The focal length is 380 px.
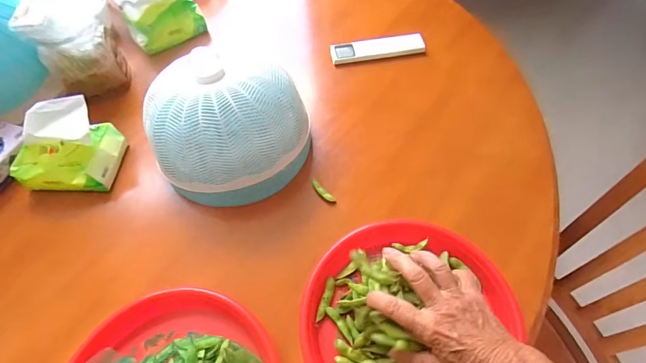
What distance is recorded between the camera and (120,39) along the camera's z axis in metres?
0.814

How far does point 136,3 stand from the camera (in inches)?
27.20

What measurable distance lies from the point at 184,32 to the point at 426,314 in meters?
0.702

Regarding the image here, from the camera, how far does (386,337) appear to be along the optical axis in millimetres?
388

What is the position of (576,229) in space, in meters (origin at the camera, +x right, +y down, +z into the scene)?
(0.434, 0.082, 0.645)

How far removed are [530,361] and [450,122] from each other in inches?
15.48

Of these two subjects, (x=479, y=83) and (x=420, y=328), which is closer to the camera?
(x=420, y=328)

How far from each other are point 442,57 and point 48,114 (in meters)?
0.663

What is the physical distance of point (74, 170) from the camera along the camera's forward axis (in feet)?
1.846

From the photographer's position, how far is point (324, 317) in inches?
18.65

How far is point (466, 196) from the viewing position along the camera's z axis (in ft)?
1.875

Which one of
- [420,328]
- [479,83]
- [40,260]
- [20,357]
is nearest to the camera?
[420,328]

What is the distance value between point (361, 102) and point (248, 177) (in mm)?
257

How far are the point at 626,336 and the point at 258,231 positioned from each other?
2.114ft

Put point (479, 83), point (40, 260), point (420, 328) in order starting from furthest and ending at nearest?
point (479, 83) > point (40, 260) > point (420, 328)

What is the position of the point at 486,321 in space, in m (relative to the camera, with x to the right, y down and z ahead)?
(0.157, 0.135, 0.362)

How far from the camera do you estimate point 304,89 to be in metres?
0.674

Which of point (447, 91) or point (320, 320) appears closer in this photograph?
point (320, 320)

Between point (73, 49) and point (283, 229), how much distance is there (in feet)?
1.488

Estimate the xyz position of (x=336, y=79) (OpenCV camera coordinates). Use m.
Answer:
(0.024, -0.188, 0.695)

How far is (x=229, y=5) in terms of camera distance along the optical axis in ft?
3.276

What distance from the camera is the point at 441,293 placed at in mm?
380
